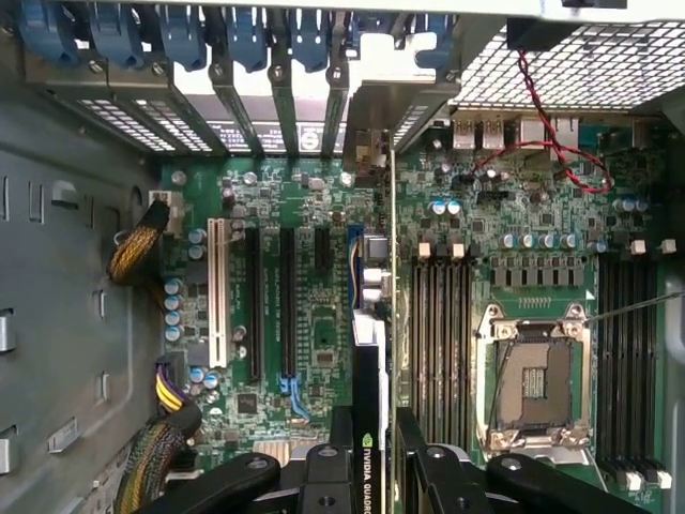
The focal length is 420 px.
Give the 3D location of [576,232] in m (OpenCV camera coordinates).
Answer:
(0.152, -0.019, 0.271)

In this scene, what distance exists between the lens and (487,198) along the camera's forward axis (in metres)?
0.261

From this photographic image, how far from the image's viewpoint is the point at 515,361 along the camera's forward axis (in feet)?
0.880

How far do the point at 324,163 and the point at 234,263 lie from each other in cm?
8.2

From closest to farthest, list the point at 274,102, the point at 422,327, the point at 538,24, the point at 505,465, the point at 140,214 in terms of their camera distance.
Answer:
1. the point at 505,465
2. the point at 538,24
3. the point at 274,102
4. the point at 140,214
5. the point at 422,327

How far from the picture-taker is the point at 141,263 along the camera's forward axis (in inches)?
7.46

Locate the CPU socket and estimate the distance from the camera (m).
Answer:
(534,374), 0.270 m

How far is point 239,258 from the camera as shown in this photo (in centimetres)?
25.4

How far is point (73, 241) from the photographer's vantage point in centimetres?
17.2

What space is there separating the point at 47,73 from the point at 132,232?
0.069 m

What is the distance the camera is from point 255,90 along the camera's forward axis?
151mm

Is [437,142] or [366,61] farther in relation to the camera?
[437,142]

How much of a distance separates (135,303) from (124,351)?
27 mm

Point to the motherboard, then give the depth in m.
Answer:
(310, 322), 0.260 m

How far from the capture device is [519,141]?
241 millimetres

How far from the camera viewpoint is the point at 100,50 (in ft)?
0.427

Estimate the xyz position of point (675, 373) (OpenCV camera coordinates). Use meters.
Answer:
(0.218, 0.072, 0.271)

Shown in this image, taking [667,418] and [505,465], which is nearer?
[505,465]

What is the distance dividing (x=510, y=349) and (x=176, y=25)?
24.7cm
